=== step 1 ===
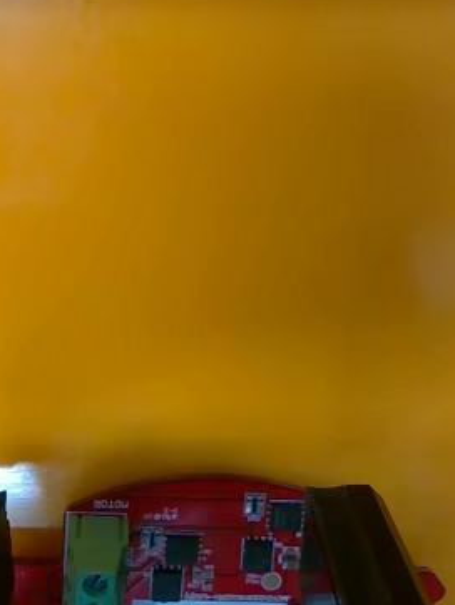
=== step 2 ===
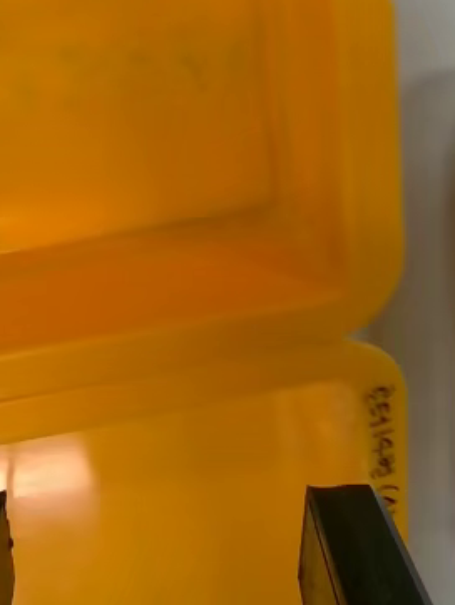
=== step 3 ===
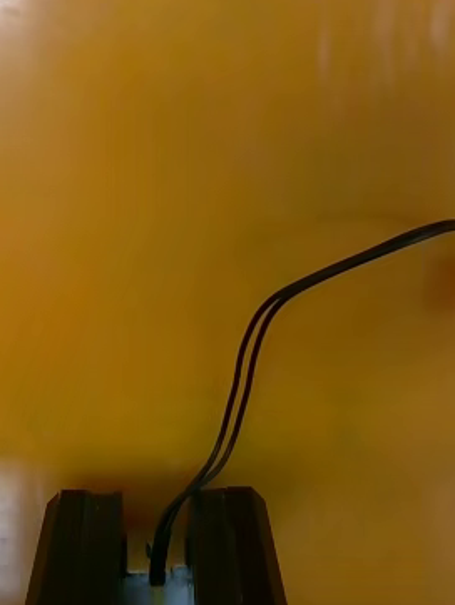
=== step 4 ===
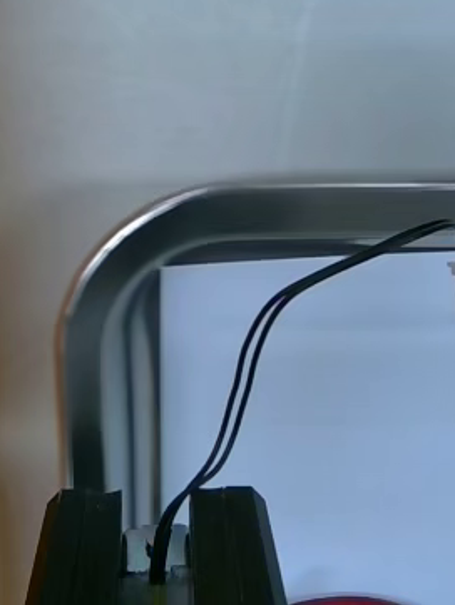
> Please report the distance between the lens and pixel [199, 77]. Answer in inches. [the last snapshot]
Roughly 6.1 in.
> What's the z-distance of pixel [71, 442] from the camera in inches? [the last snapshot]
Roughly 6.0 in from the viewpoint.
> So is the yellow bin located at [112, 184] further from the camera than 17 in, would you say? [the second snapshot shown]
No
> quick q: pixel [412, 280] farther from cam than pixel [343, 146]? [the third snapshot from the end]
Yes
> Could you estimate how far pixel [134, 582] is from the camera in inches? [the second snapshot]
Its depth is about 12.9 in.
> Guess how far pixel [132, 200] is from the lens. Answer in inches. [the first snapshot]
About 3.9 in from the camera.
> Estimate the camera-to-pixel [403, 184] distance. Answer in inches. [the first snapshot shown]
About 4.0 in from the camera.
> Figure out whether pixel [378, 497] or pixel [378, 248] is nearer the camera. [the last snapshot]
Pixel [378, 248] is nearer the lens.
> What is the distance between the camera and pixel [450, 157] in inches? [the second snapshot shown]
10.1 in.
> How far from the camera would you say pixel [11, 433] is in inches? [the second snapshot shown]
It's roughly 7.8 in from the lens.
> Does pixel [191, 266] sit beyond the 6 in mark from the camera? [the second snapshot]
Yes
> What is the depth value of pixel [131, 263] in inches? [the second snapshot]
The depth is 9.0 in.
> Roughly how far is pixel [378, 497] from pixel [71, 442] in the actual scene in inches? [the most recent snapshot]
About 4.0 in.
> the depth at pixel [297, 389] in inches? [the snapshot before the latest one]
That's 4.1 in.
